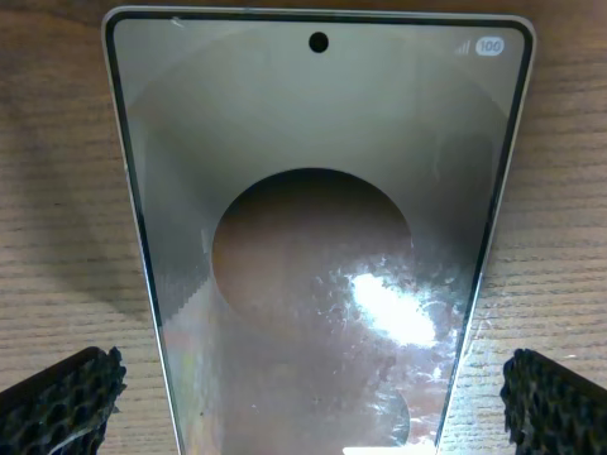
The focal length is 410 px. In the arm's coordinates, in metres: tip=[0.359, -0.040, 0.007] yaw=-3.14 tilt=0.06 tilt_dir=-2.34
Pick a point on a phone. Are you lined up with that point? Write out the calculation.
Phone: pixel (319, 121)
Where the gripper would land: (308, 343)
Offset right in the image ≈ 0.002 m
Offset up in the image ≈ 0.056 m
Image right, in the arm's axes = (cos(yaw), sin(yaw)) = (cos(-3.14), sin(-3.14)) = (-1.000, -0.002)
Image up, in the arm's axes = (-sin(yaw), cos(yaw)) = (0.002, -1.000)
Move = offset right × image right + offset up × image up = 0.002 × (-1.000, -0.002) + 0.056 × (0.002, -1.000) = (-0.002, -0.056) m
Goal = tip + move = (0.359, -0.040) + (-0.002, -0.056) = (0.357, -0.096) m
Length of the move = √((-0.002)² + (-0.056)²) = 0.056 m
Lined up (within 0.02 m)? 0.056 ≥ 0.02, so no
